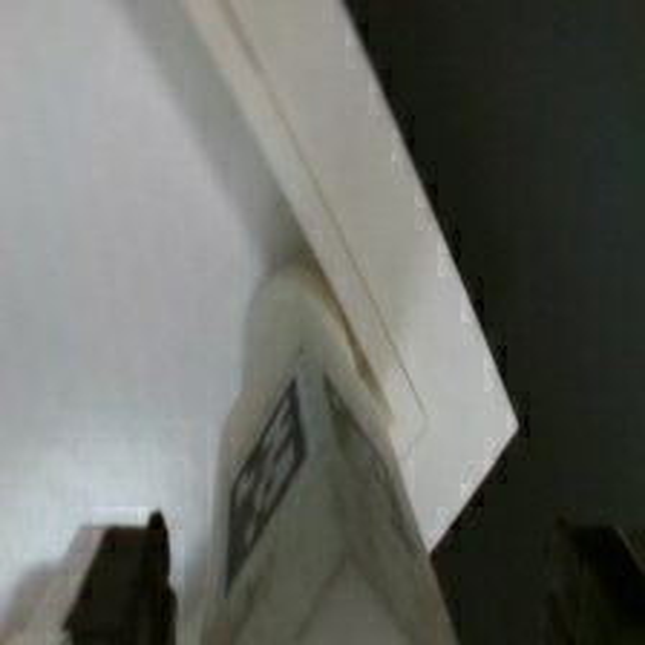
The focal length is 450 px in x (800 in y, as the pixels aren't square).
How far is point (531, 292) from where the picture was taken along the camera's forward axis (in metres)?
0.160

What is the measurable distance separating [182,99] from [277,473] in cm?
7.7

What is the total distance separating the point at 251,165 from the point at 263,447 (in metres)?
0.061

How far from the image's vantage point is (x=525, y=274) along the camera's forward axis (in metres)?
0.158

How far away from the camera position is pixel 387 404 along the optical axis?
12.8cm

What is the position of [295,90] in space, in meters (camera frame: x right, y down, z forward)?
(-0.008, -0.031, 0.109)

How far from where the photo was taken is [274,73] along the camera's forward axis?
0.108 meters

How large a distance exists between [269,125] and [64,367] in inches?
3.15

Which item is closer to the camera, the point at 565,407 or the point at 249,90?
the point at 249,90

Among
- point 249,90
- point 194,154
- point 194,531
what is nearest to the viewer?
point 249,90

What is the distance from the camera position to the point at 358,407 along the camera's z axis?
10.5cm

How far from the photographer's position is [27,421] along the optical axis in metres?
0.140

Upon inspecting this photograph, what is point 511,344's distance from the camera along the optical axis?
0.162 metres

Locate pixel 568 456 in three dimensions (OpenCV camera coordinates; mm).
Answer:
(92, 30, 174)

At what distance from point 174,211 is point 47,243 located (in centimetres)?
3.6

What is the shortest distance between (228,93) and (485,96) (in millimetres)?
80

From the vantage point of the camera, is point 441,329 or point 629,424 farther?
point 629,424

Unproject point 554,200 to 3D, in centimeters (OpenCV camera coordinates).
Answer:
(7.7, -2.2, 15.5)

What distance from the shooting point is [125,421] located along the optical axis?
0.145m

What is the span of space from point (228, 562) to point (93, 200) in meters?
0.083

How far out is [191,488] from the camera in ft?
0.500

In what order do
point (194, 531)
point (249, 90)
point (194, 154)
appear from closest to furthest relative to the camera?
point (249, 90), point (194, 154), point (194, 531)

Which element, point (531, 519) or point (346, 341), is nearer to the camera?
point (346, 341)
